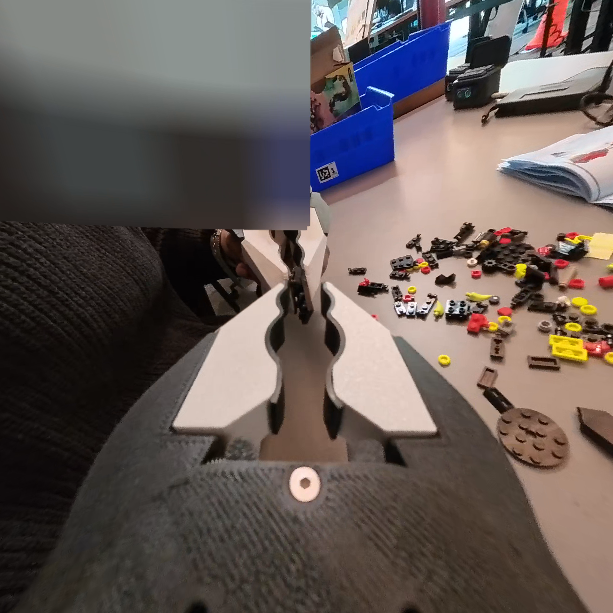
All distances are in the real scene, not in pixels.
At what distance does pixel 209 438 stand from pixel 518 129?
58.1cm

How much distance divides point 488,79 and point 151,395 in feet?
2.39

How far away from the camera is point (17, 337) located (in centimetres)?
12.6

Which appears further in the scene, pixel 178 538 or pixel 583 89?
pixel 583 89

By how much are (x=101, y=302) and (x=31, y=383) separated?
0.06m

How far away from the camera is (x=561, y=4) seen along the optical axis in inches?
91.92

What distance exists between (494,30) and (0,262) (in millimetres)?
3893

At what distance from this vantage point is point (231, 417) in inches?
2.59

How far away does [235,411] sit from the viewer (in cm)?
6.7

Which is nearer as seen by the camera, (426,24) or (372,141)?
(372,141)

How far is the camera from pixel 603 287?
19.4 centimetres

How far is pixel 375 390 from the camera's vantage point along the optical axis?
0.07 m

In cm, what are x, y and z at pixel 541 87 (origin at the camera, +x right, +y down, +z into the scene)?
(38.7, -36.0, 42.3)

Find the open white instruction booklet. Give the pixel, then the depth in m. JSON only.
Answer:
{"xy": [563, 166], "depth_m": 0.263}

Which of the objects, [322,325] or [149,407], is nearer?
[149,407]

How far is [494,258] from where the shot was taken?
0.25 m

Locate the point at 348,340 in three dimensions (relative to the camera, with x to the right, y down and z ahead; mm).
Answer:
(15, 12, 92)

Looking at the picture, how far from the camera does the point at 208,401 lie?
0.07 metres
